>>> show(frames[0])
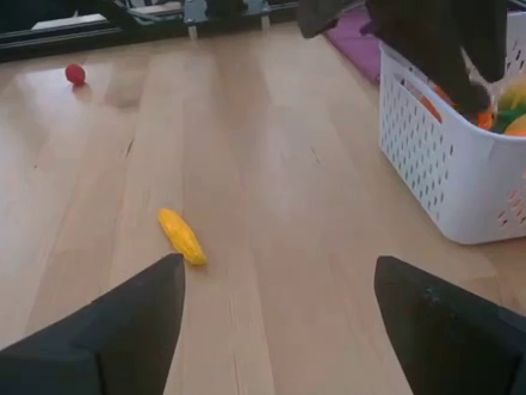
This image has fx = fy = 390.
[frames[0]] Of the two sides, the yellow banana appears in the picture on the left.
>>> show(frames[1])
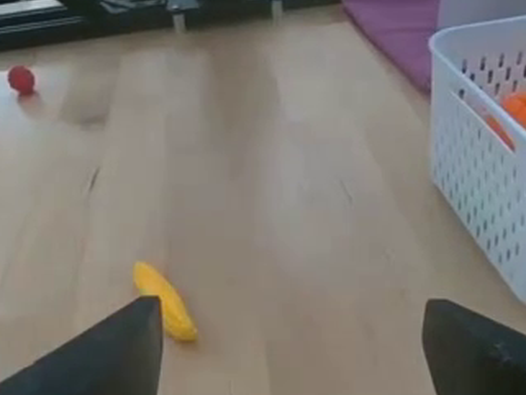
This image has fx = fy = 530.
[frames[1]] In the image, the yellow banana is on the left.
